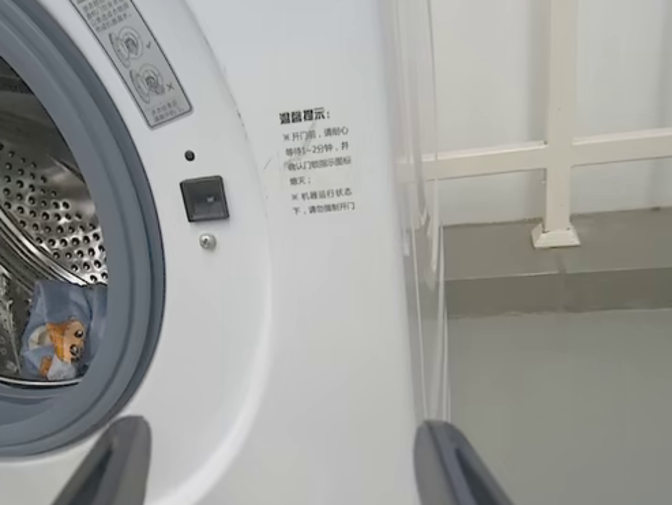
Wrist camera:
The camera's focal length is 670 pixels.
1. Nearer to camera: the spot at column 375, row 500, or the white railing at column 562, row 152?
spot at column 375, row 500
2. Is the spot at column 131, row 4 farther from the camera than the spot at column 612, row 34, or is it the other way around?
spot at column 612, row 34
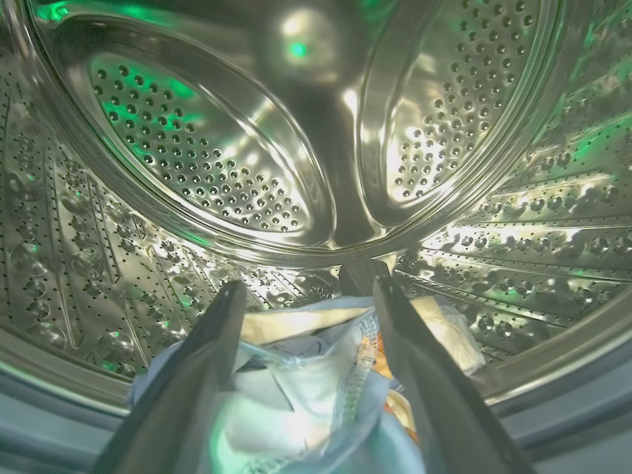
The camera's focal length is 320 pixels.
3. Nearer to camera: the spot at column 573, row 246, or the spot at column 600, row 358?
spot at column 600, row 358
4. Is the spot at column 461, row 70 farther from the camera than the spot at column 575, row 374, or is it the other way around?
spot at column 461, row 70
